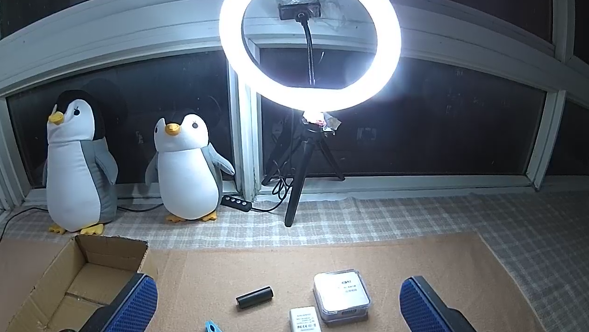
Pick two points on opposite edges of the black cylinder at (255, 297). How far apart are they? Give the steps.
Physical size ≈ 5.5 cm
Edge pixels: (236, 305), (273, 291)
Size in the image = √((273 - 236)² + (305 - 291)²) = 40 px
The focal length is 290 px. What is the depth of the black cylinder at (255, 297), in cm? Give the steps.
Distance = focal length · physical size / size in the image = 290 · 5.5 / 40 = 39.9 cm
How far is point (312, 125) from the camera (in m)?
0.504
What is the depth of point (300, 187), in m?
0.535
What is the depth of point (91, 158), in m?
0.491
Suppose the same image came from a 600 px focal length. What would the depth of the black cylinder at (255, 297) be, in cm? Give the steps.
Distance = focal length · physical size / size in the image = 600 · 5.5 / 40 = 82.5 cm
